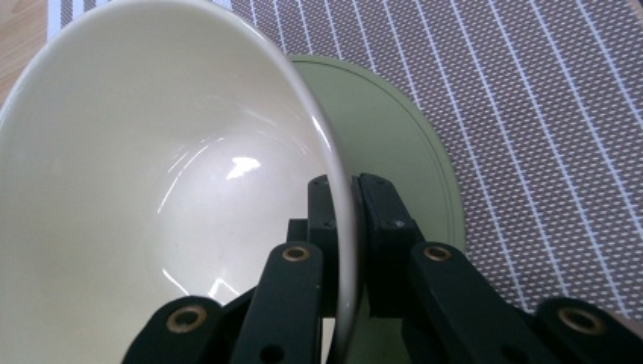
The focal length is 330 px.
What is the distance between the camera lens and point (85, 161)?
0.531ft

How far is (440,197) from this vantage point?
121mm

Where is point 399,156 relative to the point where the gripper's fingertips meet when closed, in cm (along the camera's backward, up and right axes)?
(-1.6, 1.6, 2.2)

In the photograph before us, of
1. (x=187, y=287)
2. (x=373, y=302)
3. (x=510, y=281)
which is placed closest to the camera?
(x=373, y=302)

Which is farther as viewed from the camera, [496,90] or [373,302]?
[496,90]

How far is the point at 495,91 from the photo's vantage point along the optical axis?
12.6cm

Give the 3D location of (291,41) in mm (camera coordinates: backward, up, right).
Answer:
(-163, 69, -14)

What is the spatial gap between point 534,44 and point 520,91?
1.9cm

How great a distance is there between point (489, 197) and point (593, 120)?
4.3 cm

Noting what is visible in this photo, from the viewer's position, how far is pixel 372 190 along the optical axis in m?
0.091

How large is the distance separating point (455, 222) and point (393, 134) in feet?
0.134

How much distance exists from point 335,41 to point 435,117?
0.197 feet

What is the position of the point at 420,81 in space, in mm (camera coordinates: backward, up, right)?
(-137, 42, 42)

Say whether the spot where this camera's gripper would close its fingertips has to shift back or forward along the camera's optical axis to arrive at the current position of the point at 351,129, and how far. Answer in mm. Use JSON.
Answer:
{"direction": "forward", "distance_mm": 25}

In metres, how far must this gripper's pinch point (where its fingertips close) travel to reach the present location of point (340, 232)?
0.038

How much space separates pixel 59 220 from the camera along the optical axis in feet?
0.522

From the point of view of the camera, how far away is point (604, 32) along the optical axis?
117 millimetres

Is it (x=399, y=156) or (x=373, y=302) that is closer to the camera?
(x=373, y=302)

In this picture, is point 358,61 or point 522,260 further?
point 358,61

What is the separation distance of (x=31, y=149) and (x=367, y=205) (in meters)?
0.151

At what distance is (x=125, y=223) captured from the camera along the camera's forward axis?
6.84 inches

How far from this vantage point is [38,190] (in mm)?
149

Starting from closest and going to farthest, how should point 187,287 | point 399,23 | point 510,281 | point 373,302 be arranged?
point 373,302
point 510,281
point 399,23
point 187,287

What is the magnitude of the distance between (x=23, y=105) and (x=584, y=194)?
21.3 cm

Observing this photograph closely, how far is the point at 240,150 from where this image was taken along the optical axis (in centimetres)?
16.5

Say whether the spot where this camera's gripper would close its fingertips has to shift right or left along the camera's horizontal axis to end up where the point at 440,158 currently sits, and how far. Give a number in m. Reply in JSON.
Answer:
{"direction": "right", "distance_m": 0.036}

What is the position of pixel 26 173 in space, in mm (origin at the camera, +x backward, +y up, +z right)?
(-144, 4, -129)
